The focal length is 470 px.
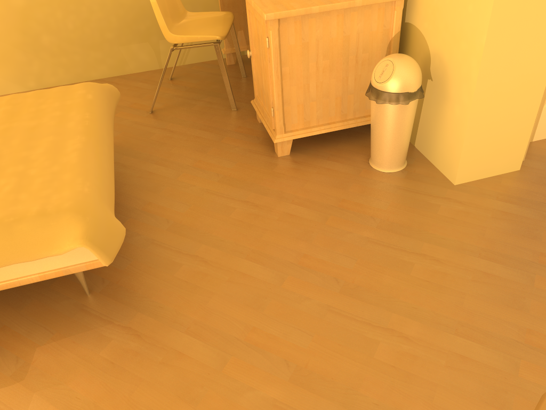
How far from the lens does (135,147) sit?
260 cm

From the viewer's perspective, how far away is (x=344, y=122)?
2412 mm

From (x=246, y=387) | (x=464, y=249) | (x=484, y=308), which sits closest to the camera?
(x=246, y=387)

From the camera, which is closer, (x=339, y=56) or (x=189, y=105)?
(x=339, y=56)

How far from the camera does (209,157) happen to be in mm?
2471

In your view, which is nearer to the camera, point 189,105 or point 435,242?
point 435,242

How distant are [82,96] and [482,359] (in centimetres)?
191

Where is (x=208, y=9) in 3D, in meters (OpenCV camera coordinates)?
(-0.46, -1.37, 3.33)

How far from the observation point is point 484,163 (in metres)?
2.12

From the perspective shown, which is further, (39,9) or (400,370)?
(39,9)

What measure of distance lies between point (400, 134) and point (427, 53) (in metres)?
0.38

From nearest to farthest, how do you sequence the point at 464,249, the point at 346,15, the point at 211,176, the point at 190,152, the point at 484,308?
the point at 484,308
the point at 464,249
the point at 346,15
the point at 211,176
the point at 190,152

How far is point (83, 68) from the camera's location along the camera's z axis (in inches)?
131

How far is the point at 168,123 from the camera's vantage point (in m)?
2.80

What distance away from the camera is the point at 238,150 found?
2502 millimetres

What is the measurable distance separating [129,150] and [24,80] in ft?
4.25

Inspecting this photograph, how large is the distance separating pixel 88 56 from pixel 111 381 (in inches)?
99.8

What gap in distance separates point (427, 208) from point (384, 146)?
0.35m

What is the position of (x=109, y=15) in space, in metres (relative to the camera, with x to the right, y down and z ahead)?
(-1.10, -1.27, 3.18)

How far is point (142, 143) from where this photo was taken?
2.63 m

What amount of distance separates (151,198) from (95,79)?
64.0 inches

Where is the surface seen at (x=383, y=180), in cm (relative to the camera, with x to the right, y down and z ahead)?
(52, -11, 221)

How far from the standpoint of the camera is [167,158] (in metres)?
2.49
